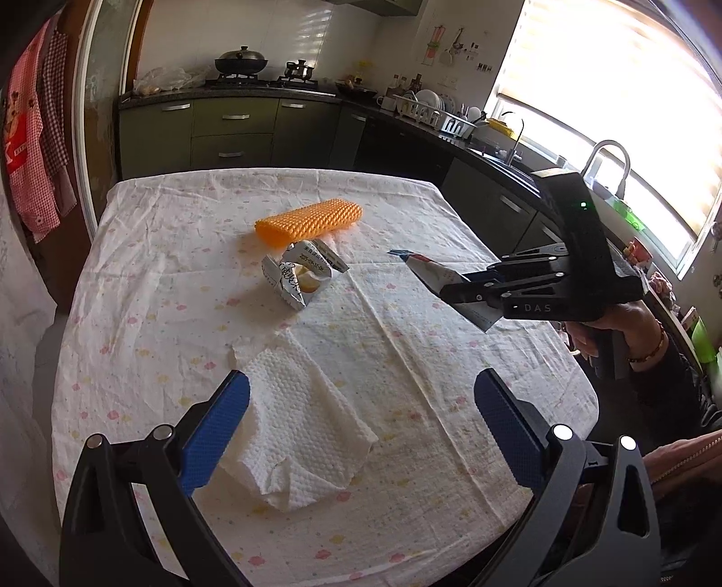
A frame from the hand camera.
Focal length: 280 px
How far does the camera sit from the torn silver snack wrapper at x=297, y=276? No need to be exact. 25 centimetres
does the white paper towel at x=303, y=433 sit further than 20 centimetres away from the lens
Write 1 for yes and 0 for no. 0
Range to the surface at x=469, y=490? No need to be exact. 16 centimetres
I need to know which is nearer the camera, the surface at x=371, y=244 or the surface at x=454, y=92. the surface at x=371, y=244
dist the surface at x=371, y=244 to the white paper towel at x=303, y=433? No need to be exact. 25 centimetres
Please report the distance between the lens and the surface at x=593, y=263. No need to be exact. 14 centimetres
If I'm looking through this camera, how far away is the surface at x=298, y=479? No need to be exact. 14 centimetres
